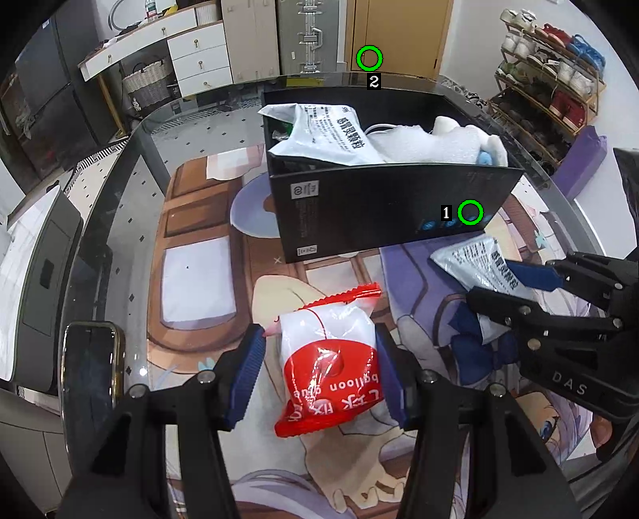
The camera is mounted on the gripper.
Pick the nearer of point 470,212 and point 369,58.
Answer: point 470,212
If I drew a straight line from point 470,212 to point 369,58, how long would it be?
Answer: 215.3 cm
